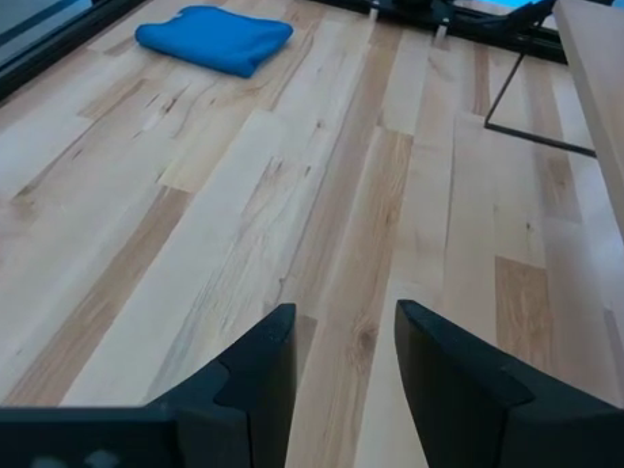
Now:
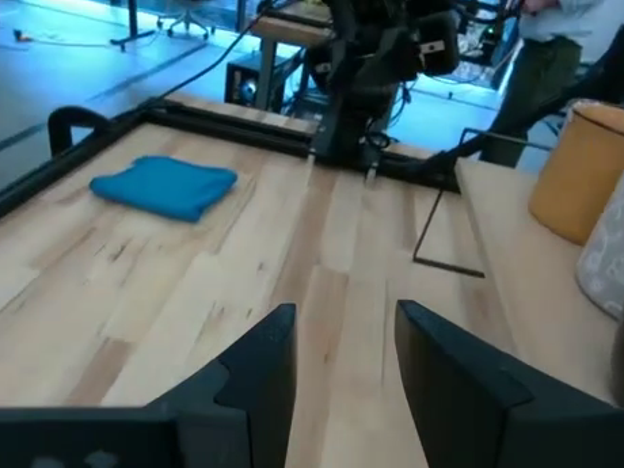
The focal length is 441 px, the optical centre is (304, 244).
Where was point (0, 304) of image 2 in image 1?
[58, 150]
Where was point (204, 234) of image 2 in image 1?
[258, 89]
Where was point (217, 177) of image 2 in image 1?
[271, 29]
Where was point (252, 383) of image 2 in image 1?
on the gripper
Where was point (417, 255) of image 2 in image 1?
[489, 121]
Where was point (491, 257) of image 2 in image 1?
[597, 100]
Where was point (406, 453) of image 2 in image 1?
[468, 312]
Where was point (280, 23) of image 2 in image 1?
out of view
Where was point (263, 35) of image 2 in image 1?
out of view
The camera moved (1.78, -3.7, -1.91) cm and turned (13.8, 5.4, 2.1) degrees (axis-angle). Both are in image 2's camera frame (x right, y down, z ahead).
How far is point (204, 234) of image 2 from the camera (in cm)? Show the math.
Match in image 1: (258, 89)
Lens distortion: small
Without the rotation = (258, 89) rotated by (-13.8, -5.4, -2.1) degrees = (215, 202)
Shift in y = 202 - 234 = -32 px
Pixels from centre = 202 - 244 = -42 px
Depth = (focal length * move down - pixels from centre * move ahead) / shift = (441 * (-3.7) - (-42) * (-1.91)) / (-32) = (-1631.7 - 80.22) / (-32) = -1711.92 / (-32) = 53.5 cm
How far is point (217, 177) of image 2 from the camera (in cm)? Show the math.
Match in image 1: (271, 29)
Lens distortion: small
Without the rotation = (271, 29) rotated by (-13.8, -5.4, -2.1) degrees = (228, 149)
Shift in y = 149 - 177 = -28 px
Pixels from centre = 149 - 244 = -95 px
Depth = (focal length * move down - pixels from centre * move ahead) / shift = (441 * (-3.7) - (-95) * (-1.91)) / (-28) = (-1631.7 - 181.45) / (-28) = -1813.15 / (-28) = 64.8 cm
